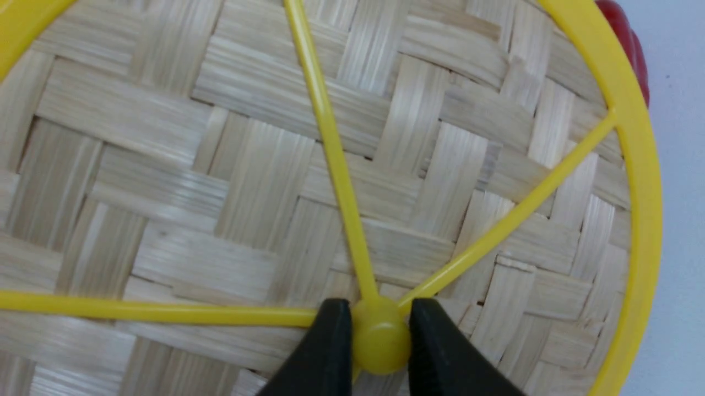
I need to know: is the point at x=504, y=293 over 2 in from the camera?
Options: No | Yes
Yes
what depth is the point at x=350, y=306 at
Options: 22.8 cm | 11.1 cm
11.1 cm
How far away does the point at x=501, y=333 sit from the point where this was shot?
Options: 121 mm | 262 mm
121 mm
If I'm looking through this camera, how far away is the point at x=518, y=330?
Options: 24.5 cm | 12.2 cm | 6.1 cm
12.2 cm
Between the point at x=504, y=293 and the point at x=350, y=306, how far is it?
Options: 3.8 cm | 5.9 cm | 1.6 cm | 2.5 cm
3.8 cm
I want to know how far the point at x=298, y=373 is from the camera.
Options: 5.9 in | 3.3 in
3.3 in
